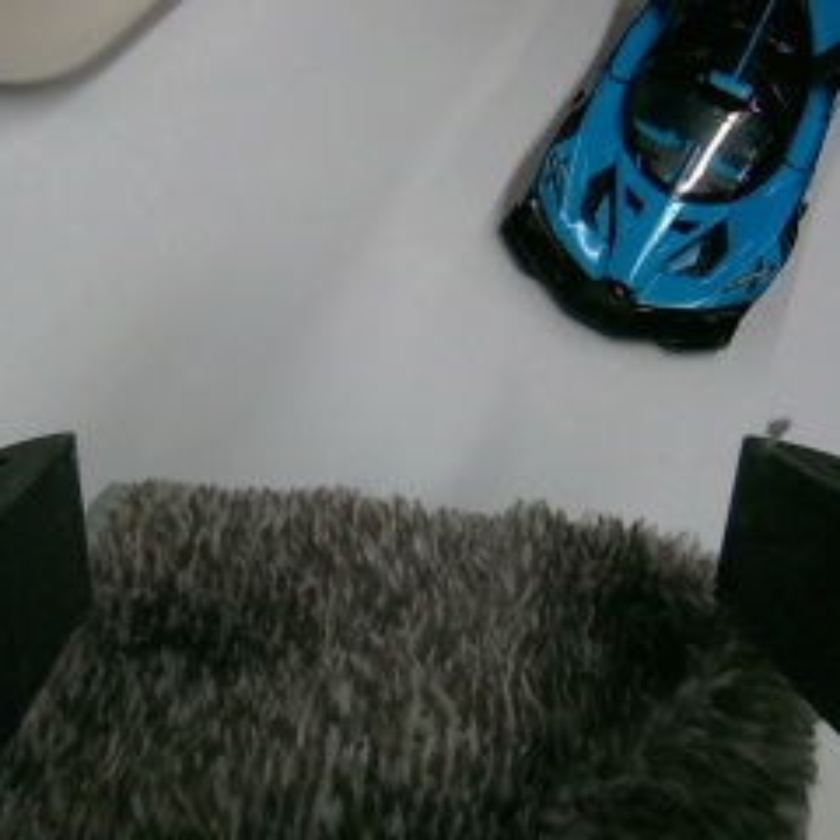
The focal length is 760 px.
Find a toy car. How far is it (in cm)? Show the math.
Location: (652, 222)
Endpoints: (598, 83), (803, 197)
Apparent size = sqrt((803 - 598)^2 + (197 - 83)^2) = 235 px
Physical size ≈ 6.2 cm
Distance from the camera = focal length * physical size / apparent size = 760 * 6.2 / 235 = 20.1 cm
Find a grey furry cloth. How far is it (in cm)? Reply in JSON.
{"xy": [358, 666], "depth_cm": 10.6}
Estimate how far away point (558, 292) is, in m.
0.200
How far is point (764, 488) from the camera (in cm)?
8.9
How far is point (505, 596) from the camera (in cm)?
11.6
